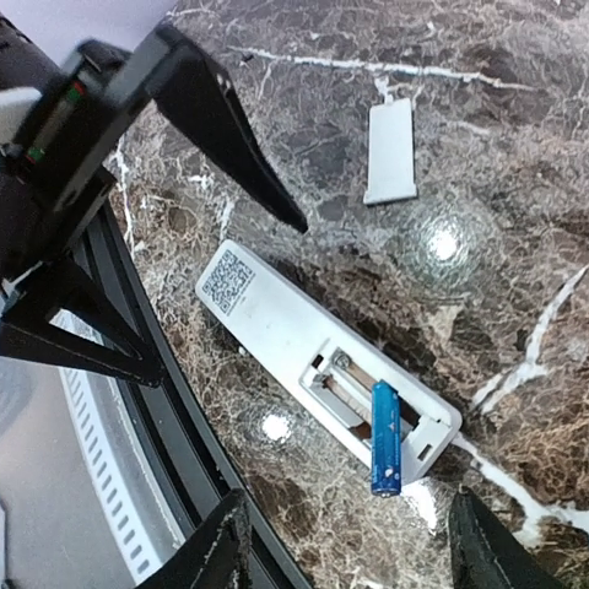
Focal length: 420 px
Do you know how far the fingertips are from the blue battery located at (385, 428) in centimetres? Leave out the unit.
5.0
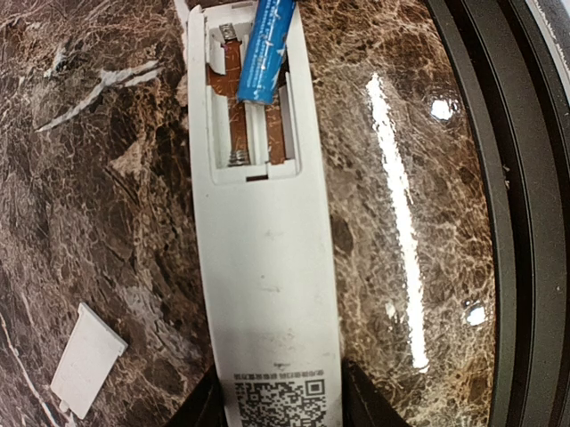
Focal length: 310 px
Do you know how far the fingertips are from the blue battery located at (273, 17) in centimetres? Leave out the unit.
11.1
